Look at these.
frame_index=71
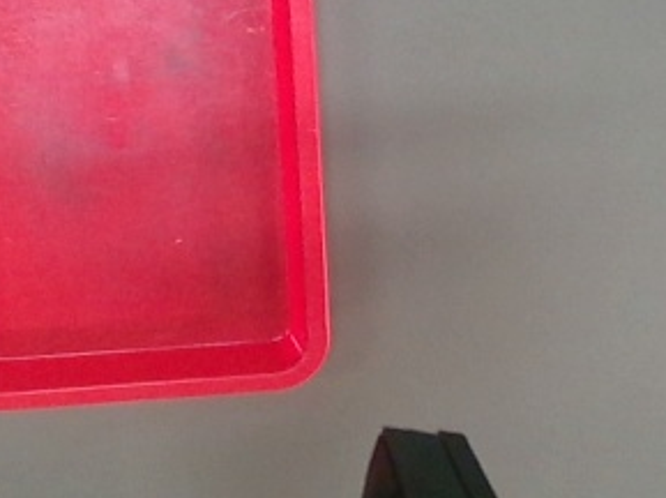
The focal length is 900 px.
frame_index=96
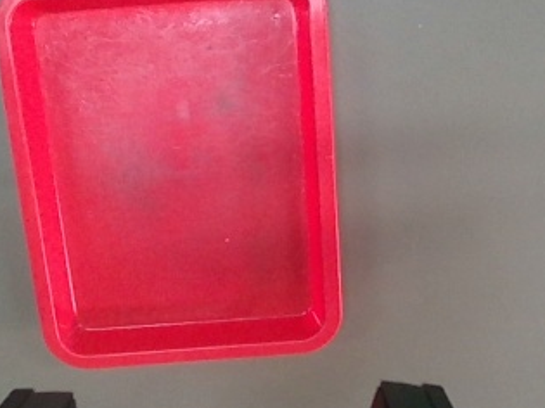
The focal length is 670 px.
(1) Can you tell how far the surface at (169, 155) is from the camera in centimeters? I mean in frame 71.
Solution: 58.1
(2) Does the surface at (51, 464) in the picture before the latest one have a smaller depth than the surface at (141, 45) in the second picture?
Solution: No
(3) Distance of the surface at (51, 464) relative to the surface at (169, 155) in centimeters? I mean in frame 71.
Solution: 24.6
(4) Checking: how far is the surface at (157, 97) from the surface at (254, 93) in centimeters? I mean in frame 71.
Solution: 6.3
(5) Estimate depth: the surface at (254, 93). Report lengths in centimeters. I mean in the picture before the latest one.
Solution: 57.5
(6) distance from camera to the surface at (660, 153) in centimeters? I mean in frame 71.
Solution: 62.3
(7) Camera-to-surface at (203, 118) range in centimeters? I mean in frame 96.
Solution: 57.0
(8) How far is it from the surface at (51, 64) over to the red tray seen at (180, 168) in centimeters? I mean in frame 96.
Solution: 13.8
